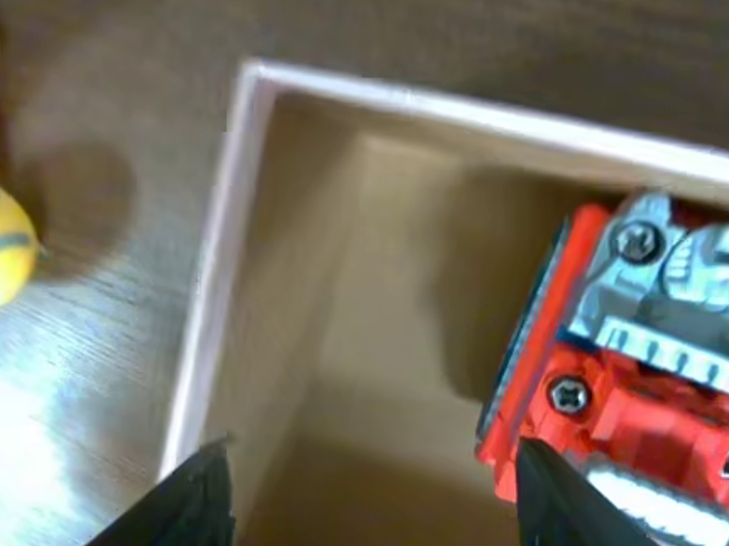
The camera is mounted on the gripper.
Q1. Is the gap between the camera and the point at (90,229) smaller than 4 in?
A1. No.

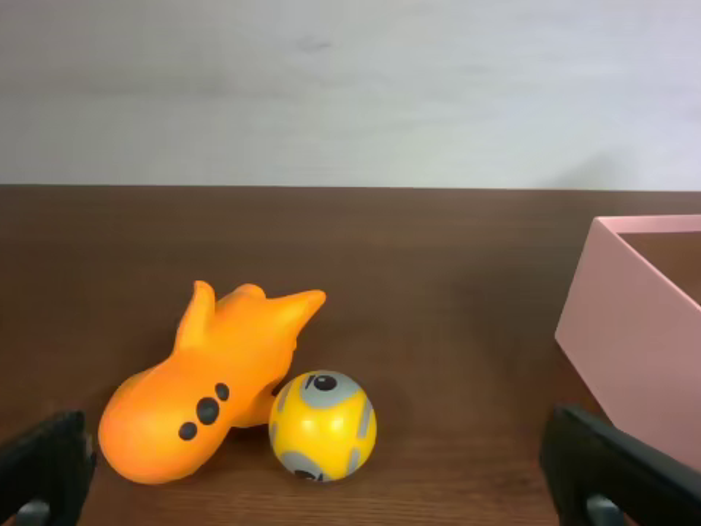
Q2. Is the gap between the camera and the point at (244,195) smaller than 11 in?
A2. No.

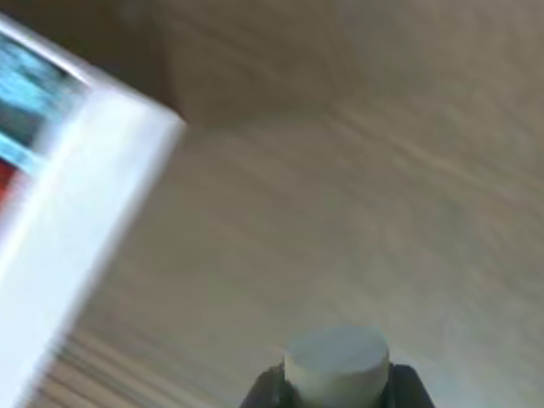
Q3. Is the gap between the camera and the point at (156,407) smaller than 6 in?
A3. No.

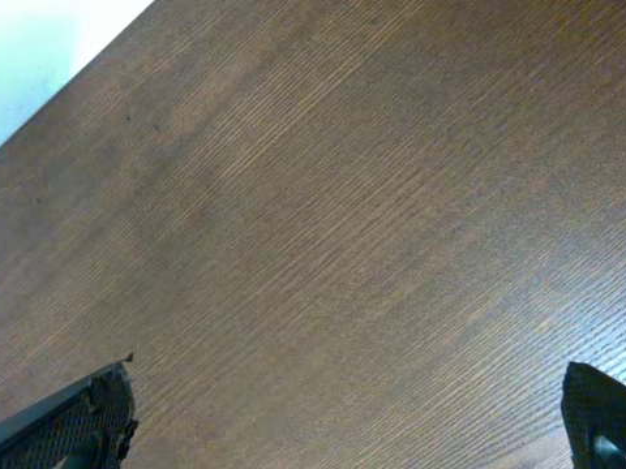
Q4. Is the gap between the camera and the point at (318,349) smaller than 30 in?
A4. Yes.

